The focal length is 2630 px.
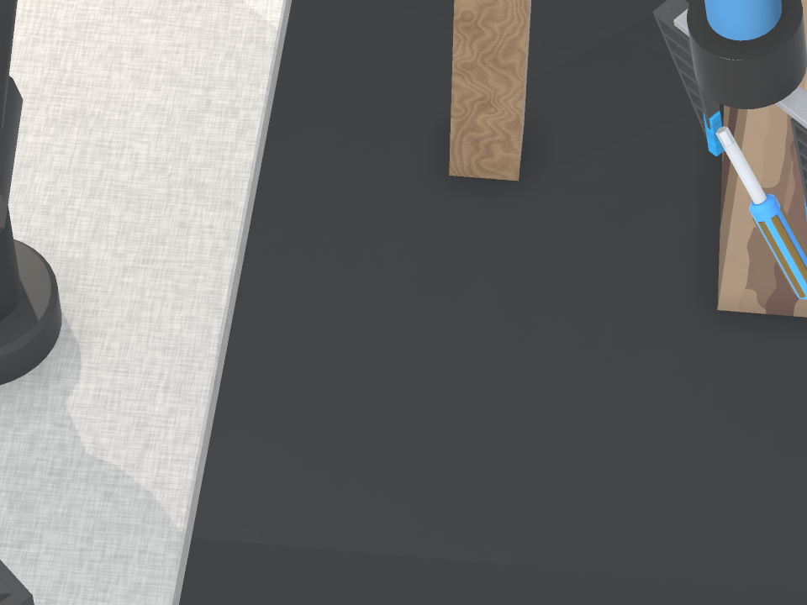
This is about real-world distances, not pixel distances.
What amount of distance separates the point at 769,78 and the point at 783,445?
1.295m

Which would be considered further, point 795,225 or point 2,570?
point 795,225

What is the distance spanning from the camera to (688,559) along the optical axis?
8.579 feet

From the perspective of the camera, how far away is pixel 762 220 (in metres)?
1.617

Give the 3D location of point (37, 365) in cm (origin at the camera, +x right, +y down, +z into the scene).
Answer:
(-23.4, 4.0, 168.0)

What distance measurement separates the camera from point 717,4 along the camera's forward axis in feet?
4.667

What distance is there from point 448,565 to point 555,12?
806 mm

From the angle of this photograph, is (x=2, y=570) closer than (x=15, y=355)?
Yes

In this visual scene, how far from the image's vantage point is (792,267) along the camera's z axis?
64.28 inches

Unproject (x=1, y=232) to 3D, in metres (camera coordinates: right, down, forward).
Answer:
(-0.246, -0.043, 1.614)

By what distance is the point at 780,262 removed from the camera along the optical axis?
1.633m

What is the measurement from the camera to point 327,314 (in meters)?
2.817

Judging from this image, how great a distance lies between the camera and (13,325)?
166.2 centimetres

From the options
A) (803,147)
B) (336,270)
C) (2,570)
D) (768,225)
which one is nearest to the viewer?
(2,570)

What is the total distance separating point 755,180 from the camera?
5.279ft

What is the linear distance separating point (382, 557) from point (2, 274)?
1038 millimetres

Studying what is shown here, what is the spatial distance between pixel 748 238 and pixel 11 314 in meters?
1.223
